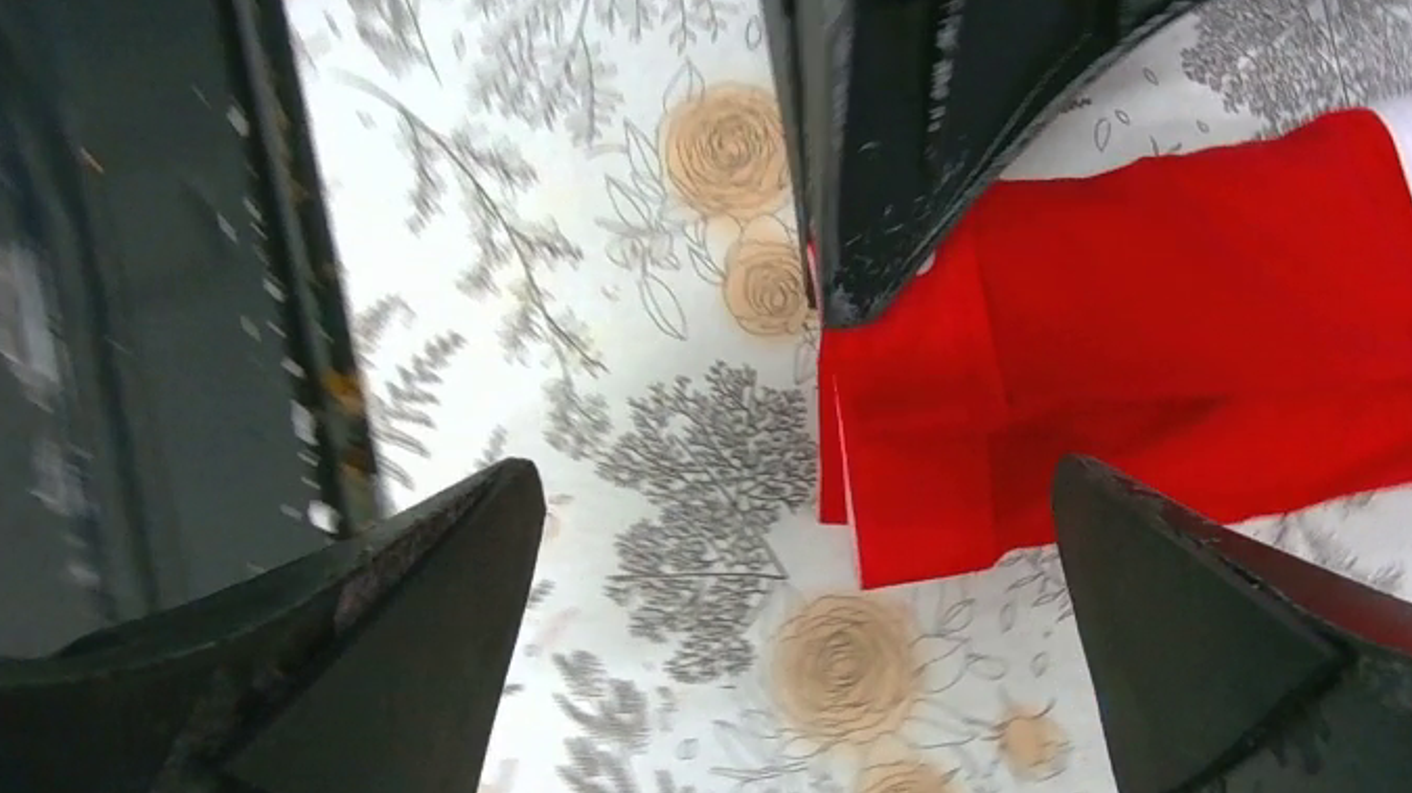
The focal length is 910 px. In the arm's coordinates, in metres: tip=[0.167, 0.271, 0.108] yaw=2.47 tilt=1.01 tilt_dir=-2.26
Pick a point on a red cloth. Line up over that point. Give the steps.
Red cloth: pixel (1256, 316)
Going straight down, the gripper lands at: (791, 484)
Error right in the image ≈ 0.114 m
Error up in the image ≈ 0.040 m
Image right, in the arm's axes = (cos(yaw), sin(yaw)) = (cos(2.47), sin(2.47)) = (-0.783, 0.622)
Image up, in the arm's axes = (-sin(yaw), cos(yaw)) = (-0.622, -0.783)
Move = error right * image right + error up * image up = 0.114 * (-0.783, 0.622) + 0.040 * (-0.622, -0.783) = (-0.114, 0.040) m
Target = tip + move = (0.167, 0.271) + (-0.114, 0.040) = (0.053, 0.311) m
Length of the move = sqrt((-0.114)^2 + 0.040^2) = 0.121 m
Lined up already (within 0.02 m)? 0.121 >= 0.02, so no
